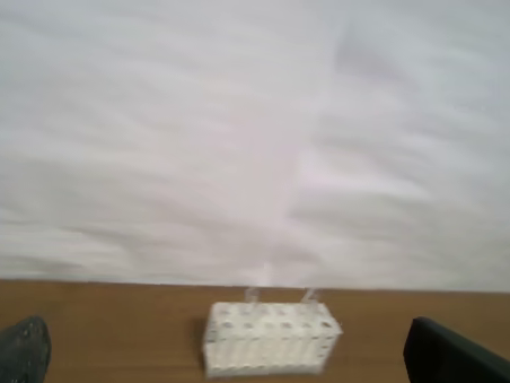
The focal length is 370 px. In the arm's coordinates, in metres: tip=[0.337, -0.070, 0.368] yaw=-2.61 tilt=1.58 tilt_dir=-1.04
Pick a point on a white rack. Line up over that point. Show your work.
White rack: at (271, 338)
Going straight down, the gripper lands: below the image
Gap right in the image ≈ 0.102 m
Gap up in the image ≈ 0.292 m
Image right, in the arm's axes = (cos(yaw), sin(yaw)) = (cos(-2.61), sin(-2.61)) = (-0.862, -0.507)
Image up, in the arm's axes = (-sin(yaw), cos(yaw)) = (0.507, -0.862)
Move = gap right * image right + gap up * image up = 0.102 * (-0.862, -0.507) + 0.292 * (0.507, -0.862) = (0.060, -0.303) m
Target = tip + move = (0.337, -0.070) + (0.060, -0.303) = (0.397, -0.373) m
Length of the move = sqrt(0.060^2 + (-0.303)^2) = 0.309 m
Lined up to begin with (within 0.02 m)? 0.309 >= 0.02, so no
